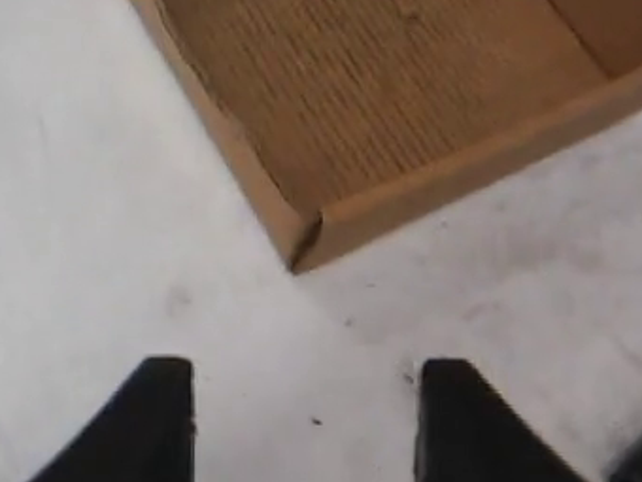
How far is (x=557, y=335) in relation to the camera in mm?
295

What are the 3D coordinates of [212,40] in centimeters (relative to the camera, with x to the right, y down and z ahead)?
(-3.7, -6.8, 31.2)

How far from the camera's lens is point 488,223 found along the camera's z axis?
307 millimetres

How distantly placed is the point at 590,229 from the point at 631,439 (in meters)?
0.07

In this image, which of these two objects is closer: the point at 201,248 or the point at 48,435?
the point at 48,435

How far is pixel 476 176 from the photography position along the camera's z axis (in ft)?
0.95

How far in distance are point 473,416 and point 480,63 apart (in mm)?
250

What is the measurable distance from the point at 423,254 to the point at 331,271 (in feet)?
0.10

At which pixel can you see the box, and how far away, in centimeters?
(499, 150), 27.1 centimeters

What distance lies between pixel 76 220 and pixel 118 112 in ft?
0.13

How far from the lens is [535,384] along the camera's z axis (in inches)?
11.31

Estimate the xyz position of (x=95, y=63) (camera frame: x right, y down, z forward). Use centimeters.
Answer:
(-7.4, -5.8, 30.0)

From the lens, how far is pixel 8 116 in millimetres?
286

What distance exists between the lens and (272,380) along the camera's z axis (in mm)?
270

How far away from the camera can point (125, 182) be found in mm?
285

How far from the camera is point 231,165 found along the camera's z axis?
0.28 meters

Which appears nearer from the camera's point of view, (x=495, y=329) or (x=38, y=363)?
(x=38, y=363)

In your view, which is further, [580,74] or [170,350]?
[580,74]
